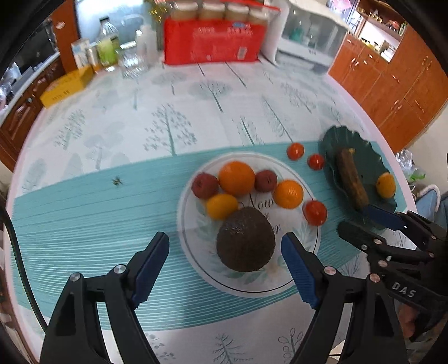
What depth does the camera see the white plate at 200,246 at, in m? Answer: 0.194 m
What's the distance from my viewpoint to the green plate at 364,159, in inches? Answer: 11.7 in
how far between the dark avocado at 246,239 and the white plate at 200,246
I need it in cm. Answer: 6.7 cm
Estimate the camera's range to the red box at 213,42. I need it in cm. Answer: 32.4 cm
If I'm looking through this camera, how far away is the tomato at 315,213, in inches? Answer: 8.2 in
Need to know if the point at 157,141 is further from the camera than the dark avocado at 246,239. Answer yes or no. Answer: Yes
